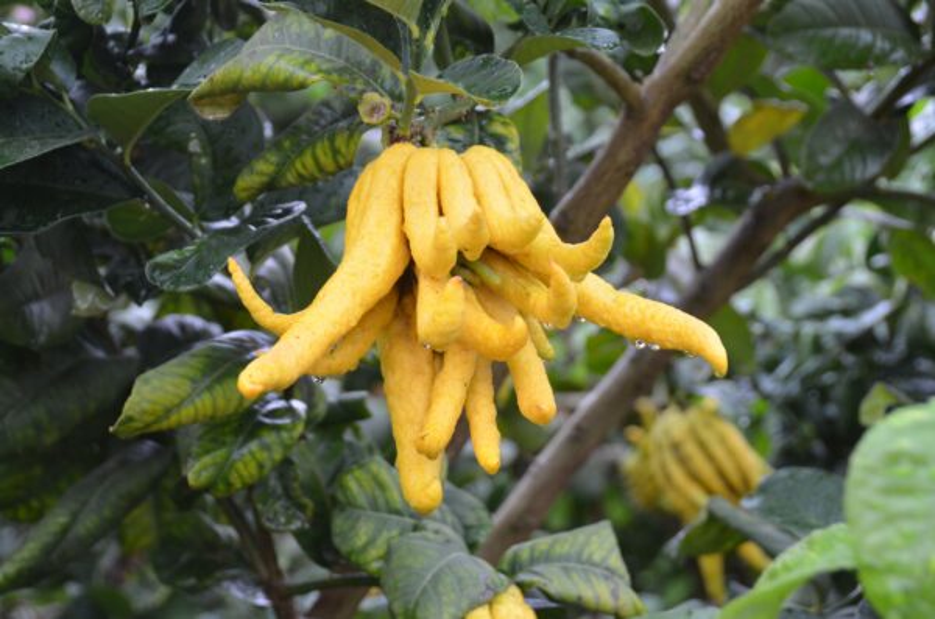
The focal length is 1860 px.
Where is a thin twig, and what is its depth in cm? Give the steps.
Position in the image: (557, 127)
Endpoints: (552, 55), (560, 194)
Size in the image = sqrt((560 - 552)**2 + (194 - 55)**2) = 139 px
Real size ~ 6.7 cm
Distance = focal length * real size / size in the image = 1860 * 6.7 / 139 = 89.7 cm
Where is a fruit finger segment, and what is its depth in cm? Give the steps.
Position in the image: (343, 284)
Endpoints: (256, 396), (412, 147)
Size in the image = sqrt((412 - 256)**2 + (396 - 147)**2) = 294 px
Real size ~ 9.3 cm
Distance = focal length * real size / size in the image = 1860 * 9.3 / 294 = 58.8 cm
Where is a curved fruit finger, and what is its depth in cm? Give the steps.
Position in the image: (410, 409)
Endpoints: (401, 304), (423, 512)
Size in the image = sqrt((423 - 401)**2 + (512 - 304)**2) = 209 px
Real size ~ 6.9 cm
Distance = focal length * real size / size in the image = 1860 * 6.9 / 209 = 61.4 cm
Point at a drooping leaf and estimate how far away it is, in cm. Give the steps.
Position in the image: (292, 64)
Endpoints: (192, 92), (371, 53)
Size in the image = sqrt((371 - 192)**2 + (92 - 53)**2) = 183 px
Real size ~ 6.3 cm
Distance = focal length * real size / size in the image = 1860 * 6.3 / 183 = 64.0 cm
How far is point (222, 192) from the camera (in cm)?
76.7
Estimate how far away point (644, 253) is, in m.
1.190
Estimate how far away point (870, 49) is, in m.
0.917
